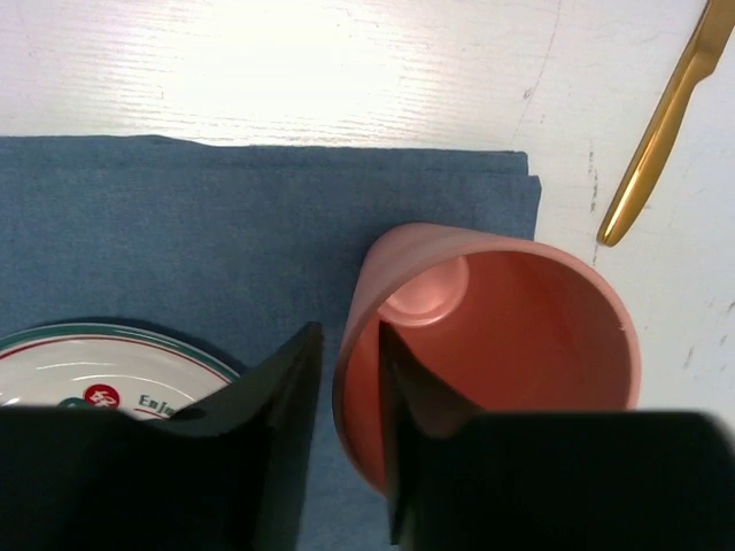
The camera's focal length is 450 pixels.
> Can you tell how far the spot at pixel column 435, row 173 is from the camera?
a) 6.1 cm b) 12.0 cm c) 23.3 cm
c)
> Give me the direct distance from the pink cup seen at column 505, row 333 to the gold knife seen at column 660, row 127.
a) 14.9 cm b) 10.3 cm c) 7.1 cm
a)
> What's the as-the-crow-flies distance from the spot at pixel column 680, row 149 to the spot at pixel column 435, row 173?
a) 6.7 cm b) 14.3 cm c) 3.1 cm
b)
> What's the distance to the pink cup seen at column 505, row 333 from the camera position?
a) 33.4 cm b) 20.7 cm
b)
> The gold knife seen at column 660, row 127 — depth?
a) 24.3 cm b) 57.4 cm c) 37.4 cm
a)
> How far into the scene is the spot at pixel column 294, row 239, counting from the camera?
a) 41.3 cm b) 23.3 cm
b)
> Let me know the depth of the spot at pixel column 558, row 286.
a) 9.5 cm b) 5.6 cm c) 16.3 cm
c)
